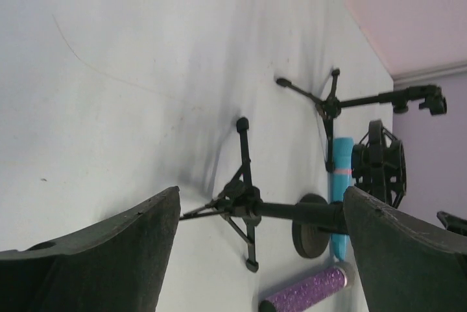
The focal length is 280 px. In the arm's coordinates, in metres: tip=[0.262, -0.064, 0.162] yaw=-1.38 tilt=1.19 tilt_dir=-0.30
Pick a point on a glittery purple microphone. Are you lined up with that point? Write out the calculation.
Glittery purple microphone: at (316, 287)
Going straight down, the gripper lands at: (130, 188)
Error right in the image ≈ 0.280 m
Error up in the image ≈ -0.161 m
Image right, in the arm's axes = (cos(yaw), sin(yaw)) = (cos(-1.38), sin(-1.38)) = (0.190, -0.982)
Image up, in the arm's axes = (-sin(yaw), cos(yaw)) = (0.982, 0.190)
Move = error right × image right + error up × image up = 0.280 × (0.190, -0.982) + (-0.161) × (0.982, 0.190) = (-0.105, -0.306) m
Target = tip + move = (0.262, -0.064) + (-0.105, -0.306) = (0.157, -0.370) m
Distance to move = √((-0.105)² + (-0.306)²) = 0.324 m
Lined up (within 0.02 m)? 0.324 ≥ 0.02, so no
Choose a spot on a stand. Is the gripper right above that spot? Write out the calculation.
Stand: at (329, 107)
Going straight down, the gripper lands at: (130, 188)
Error right in the image ≈ 0.324 m
Error up in the image ≈ 0.131 m
Image right, in the arm's axes = (cos(yaw), sin(yaw)) = (cos(-1.38), sin(-1.38)) = (0.190, -0.982)
Image up, in the arm's axes = (-sin(yaw), cos(yaw)) = (0.982, 0.190)
Move = error right × image right + error up × image up = 0.324 × (0.190, -0.982) + 0.131 × (0.982, 0.190) = (0.190, -0.293) m
Target = tip + move = (0.262, -0.064) + (0.190, -0.293) = (0.452, -0.357) m
Distance to move = √(0.190² + (-0.293)²) = 0.349 m
Lined up (within 0.02 m)? 0.349 ≥ 0.02, so no
